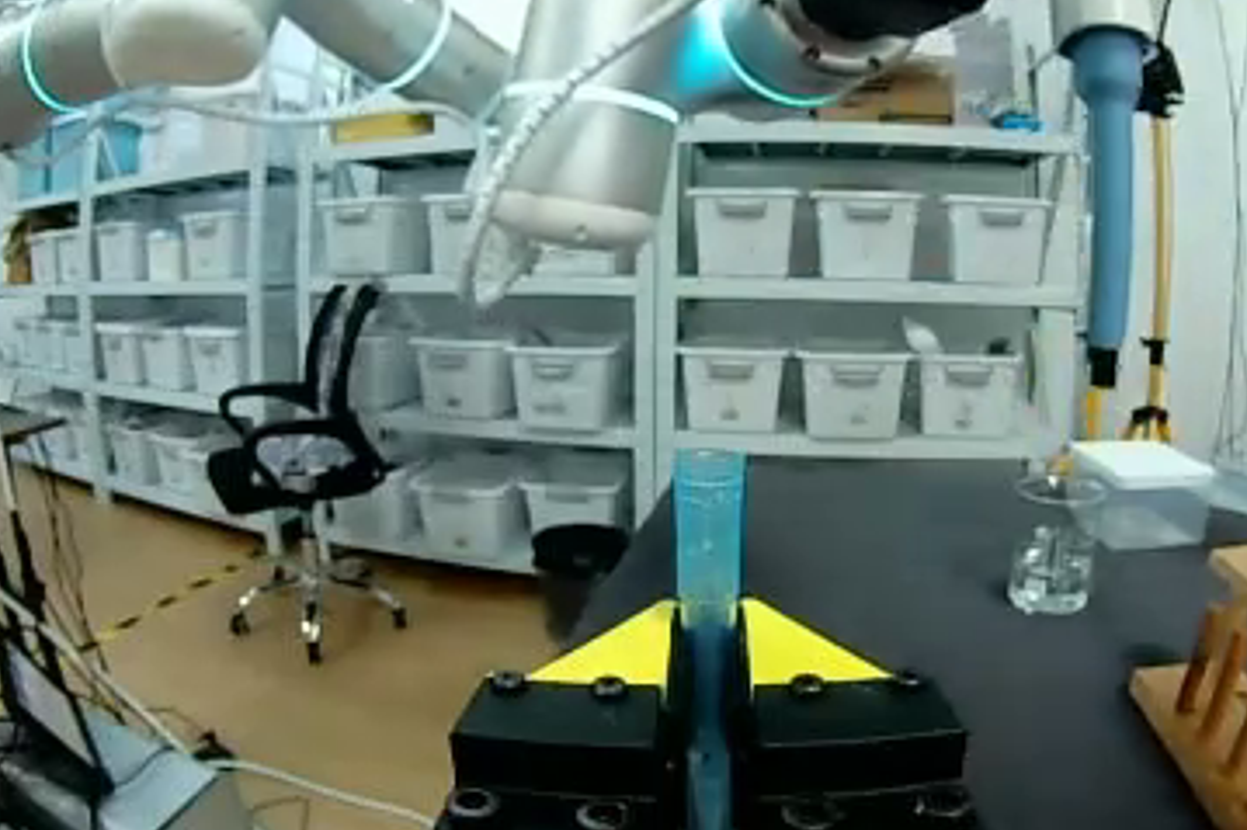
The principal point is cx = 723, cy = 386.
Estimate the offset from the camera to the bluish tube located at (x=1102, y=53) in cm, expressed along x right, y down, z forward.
(9.5, -7.0, 15.0)

